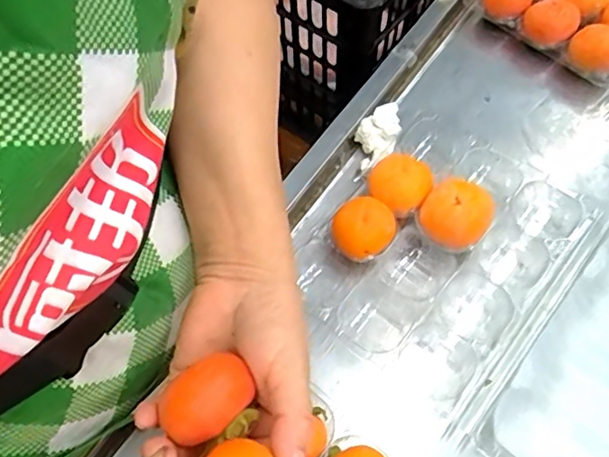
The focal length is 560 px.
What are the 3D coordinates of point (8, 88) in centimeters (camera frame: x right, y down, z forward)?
(-8.9, -4.2, 16.5)

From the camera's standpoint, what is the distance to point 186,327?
0.998 ft

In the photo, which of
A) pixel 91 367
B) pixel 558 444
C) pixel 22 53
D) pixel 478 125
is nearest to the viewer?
pixel 22 53

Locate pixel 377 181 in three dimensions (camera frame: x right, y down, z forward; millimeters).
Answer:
(61, -40, 472)

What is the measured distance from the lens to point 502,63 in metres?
0.589

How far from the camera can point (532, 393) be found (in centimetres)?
40.0

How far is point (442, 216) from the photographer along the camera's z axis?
1.454 ft

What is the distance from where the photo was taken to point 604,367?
42.0cm

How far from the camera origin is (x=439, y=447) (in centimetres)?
40.6

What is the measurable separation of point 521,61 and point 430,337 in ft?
1.046

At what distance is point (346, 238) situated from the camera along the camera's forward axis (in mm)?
449

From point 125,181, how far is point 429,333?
281 mm

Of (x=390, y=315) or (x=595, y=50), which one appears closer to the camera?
(x=390, y=315)

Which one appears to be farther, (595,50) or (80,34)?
(595,50)

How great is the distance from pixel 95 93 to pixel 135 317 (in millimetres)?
143

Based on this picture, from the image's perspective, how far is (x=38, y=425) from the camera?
285 millimetres

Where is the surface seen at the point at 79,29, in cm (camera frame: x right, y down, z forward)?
(-7.2, -6.4, 17.8)

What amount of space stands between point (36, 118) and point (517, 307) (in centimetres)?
36.4

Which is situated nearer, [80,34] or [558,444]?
[80,34]

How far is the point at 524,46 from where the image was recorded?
57.9cm

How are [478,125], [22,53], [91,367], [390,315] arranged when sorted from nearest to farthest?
[22,53] → [91,367] → [390,315] → [478,125]

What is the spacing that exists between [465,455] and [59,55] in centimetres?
36.6

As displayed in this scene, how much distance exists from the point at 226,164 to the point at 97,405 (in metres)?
0.150
